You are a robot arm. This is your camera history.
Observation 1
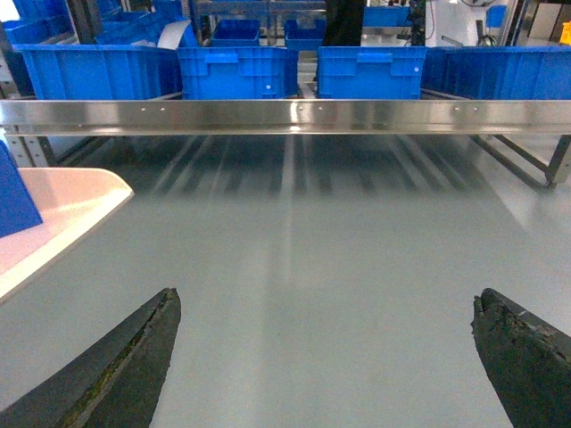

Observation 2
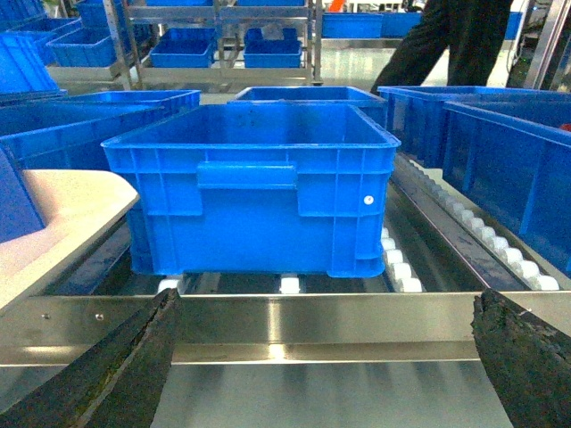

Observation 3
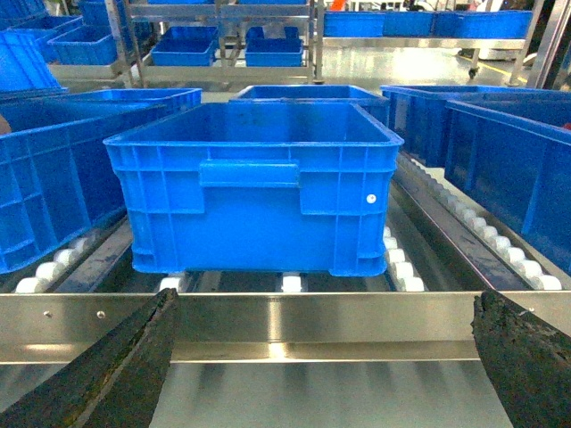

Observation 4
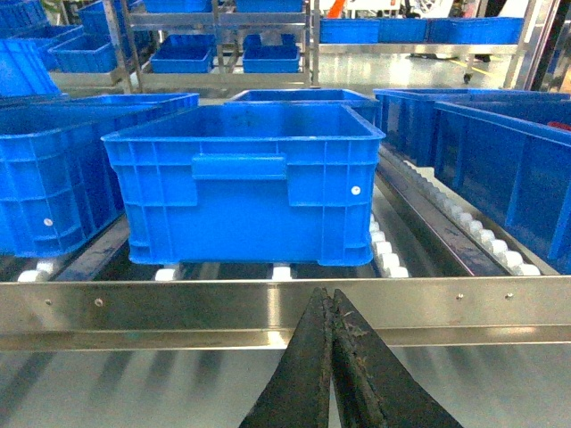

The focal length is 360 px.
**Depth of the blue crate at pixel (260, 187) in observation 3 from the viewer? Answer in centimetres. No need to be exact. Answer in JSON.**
{"value_cm": 39}

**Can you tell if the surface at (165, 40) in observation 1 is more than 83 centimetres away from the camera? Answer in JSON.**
{"value": true}

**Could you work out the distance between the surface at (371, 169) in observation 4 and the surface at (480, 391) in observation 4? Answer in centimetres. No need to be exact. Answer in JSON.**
{"value_cm": 55}

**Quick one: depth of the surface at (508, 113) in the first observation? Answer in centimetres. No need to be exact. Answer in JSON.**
{"value_cm": 108}

